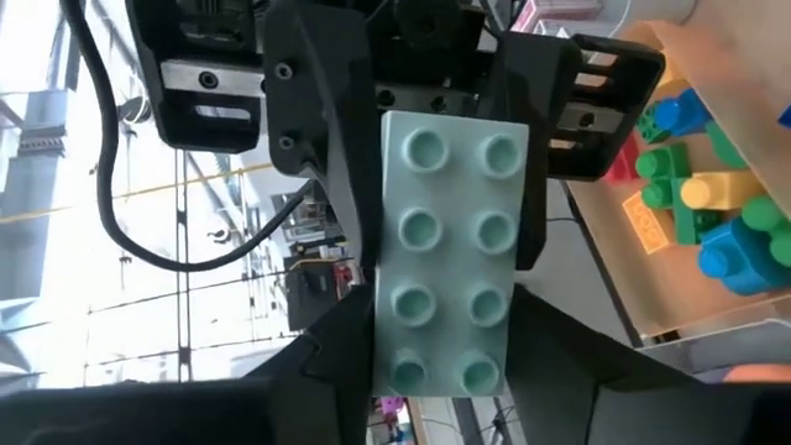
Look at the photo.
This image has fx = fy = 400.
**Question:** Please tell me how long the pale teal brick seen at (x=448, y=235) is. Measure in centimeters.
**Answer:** 6.1 centimeters

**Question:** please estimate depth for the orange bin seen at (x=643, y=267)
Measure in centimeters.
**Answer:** 44.7 centimeters

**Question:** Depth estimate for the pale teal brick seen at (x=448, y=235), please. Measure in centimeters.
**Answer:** 8.5 centimeters

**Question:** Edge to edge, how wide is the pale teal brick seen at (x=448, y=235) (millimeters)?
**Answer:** 29 millimeters

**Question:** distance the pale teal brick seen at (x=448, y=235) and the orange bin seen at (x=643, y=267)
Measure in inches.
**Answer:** 17.7 inches

